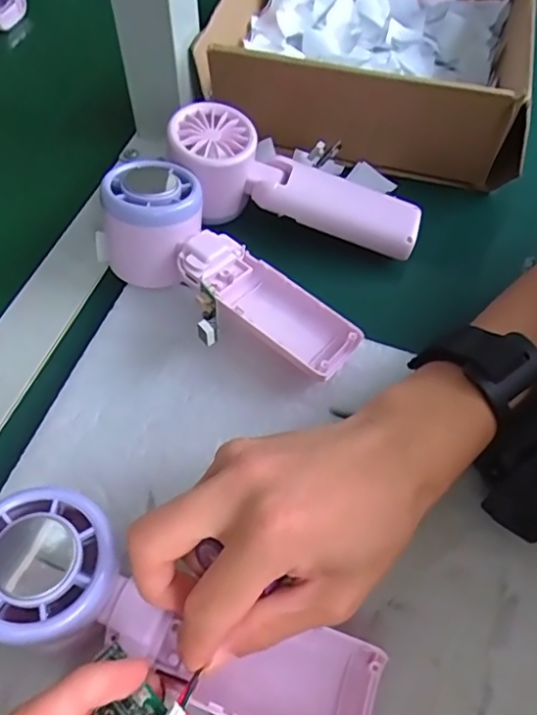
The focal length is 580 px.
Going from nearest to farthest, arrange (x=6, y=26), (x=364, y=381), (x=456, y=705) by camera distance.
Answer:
(x=456, y=705) → (x=364, y=381) → (x=6, y=26)

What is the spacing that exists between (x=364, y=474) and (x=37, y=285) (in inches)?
9.41

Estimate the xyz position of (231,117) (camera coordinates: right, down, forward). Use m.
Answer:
(-0.023, -0.149, 0.357)

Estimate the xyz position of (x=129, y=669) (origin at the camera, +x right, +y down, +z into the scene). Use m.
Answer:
(-0.047, 0.106, 0.195)

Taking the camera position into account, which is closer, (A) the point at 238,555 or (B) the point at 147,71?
(A) the point at 238,555

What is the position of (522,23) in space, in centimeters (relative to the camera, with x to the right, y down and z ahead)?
(17.5, -23.0, 39.6)

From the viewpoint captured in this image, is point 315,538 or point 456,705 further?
point 456,705

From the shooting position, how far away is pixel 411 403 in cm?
25.6

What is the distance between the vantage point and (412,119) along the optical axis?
0.370 meters

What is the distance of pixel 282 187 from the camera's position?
0.351 metres

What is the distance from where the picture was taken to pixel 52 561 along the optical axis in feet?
0.703

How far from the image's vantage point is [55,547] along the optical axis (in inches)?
8.52

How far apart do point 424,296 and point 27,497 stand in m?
0.267

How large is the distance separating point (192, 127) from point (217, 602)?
270 mm

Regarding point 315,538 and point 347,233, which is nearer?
point 315,538

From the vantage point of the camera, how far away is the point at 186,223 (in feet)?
1.060

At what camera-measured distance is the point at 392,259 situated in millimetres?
366

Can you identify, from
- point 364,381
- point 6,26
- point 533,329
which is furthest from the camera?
point 6,26

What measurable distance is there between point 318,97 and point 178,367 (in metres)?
0.198

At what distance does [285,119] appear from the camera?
391mm

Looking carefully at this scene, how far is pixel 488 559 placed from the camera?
0.891ft

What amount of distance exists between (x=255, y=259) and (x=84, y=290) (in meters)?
0.108

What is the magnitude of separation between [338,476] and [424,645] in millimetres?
97
